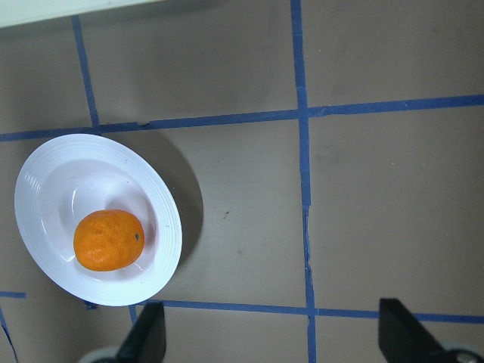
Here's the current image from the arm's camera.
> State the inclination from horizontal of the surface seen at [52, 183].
31 degrees
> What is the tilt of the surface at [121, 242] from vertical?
33 degrees
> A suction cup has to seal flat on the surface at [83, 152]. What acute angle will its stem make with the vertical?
11 degrees
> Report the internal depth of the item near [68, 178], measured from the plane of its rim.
2.9 cm
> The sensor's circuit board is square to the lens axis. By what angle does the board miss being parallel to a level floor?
21 degrees
